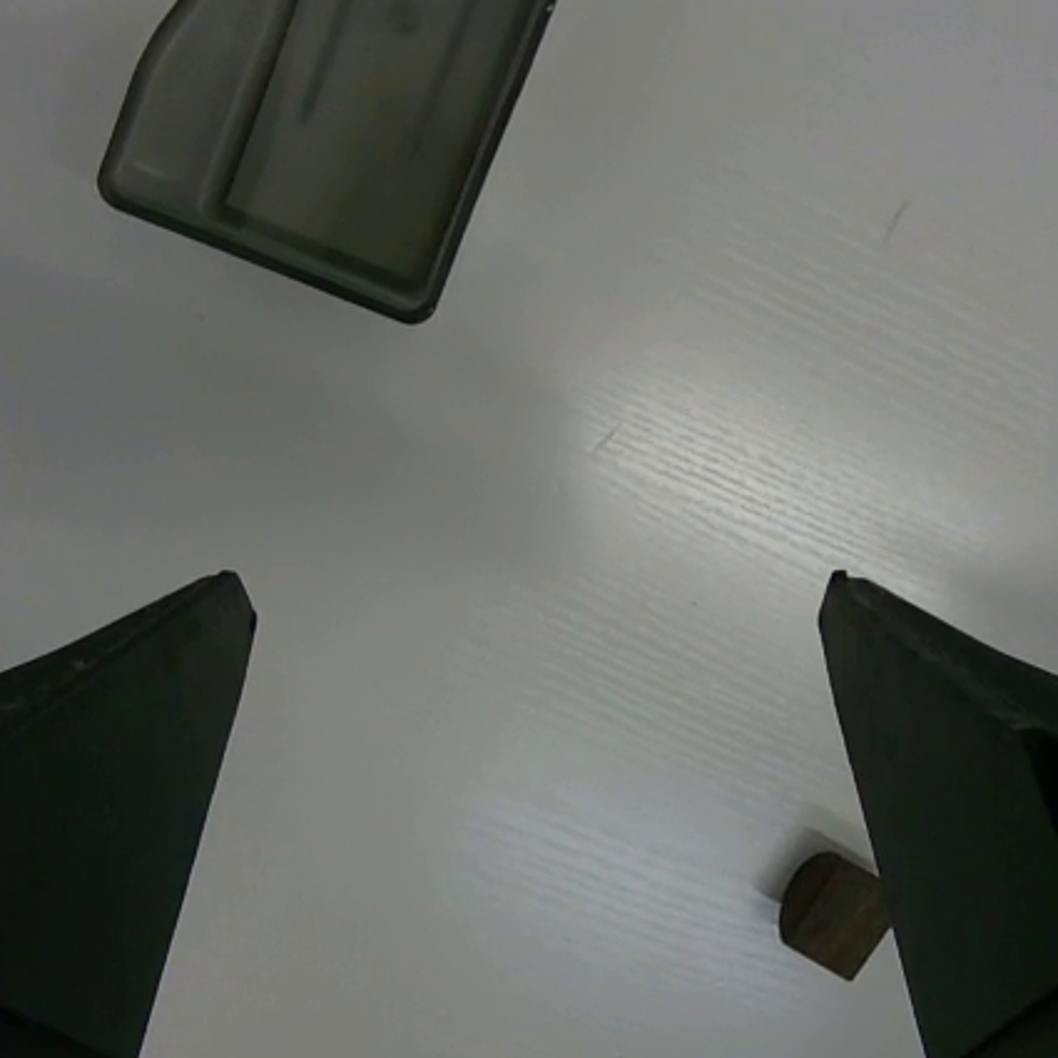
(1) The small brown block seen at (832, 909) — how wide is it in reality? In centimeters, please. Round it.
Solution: approx. 3 centimeters
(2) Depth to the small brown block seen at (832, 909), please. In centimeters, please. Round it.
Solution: approx. 32 centimeters
